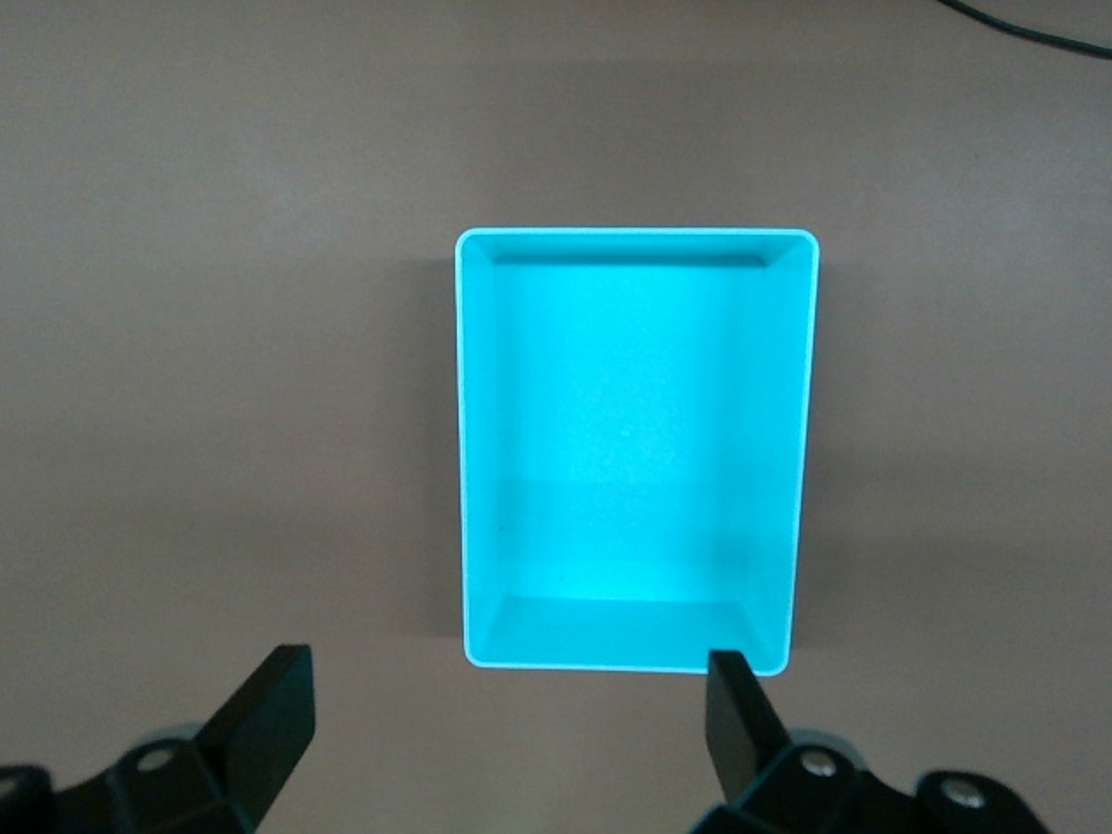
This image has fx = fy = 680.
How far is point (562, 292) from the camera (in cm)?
54.9
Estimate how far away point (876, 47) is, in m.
0.505
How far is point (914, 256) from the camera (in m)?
0.530
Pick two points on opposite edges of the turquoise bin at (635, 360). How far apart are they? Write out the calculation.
True size ≈ 24.4 cm
Edges: (460, 447), (804, 452)
Size in the image = √((804 − 460)² + (452 − 447)²) = 344 px
